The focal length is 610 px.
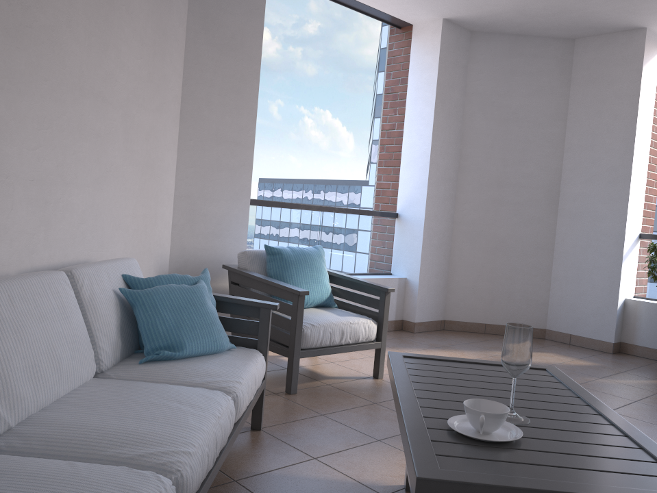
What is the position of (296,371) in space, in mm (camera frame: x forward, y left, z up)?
(3453, 178, -709)

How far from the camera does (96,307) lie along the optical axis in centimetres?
224

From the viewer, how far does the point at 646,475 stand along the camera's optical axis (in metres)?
1.47

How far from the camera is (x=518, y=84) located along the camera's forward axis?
228 inches

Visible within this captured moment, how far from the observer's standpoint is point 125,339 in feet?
7.81

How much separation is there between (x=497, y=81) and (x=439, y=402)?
4.59 m

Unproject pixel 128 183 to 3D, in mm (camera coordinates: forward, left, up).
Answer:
(3104, 1020, 320)

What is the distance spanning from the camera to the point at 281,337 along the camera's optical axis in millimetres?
3510

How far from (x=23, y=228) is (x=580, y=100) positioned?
16.8ft

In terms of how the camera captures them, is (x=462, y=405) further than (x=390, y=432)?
No

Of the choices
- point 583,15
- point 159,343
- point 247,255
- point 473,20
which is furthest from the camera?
point 473,20

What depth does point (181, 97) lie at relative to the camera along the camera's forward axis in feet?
12.6

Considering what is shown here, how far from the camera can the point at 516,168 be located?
584 centimetres

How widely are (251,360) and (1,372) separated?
3.64ft

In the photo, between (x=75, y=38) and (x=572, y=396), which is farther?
(x=75, y=38)

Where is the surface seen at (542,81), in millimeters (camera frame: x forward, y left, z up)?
(5792, -2050, 1580)

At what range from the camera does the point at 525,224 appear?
5867mm

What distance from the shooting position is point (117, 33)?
9.21 feet

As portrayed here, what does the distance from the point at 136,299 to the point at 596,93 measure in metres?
4.83

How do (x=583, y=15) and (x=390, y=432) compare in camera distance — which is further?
(x=583, y=15)

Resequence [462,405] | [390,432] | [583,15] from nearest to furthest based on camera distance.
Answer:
1. [462,405]
2. [390,432]
3. [583,15]

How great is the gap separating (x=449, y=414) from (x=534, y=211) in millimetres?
4436

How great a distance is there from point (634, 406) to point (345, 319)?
6.18 feet
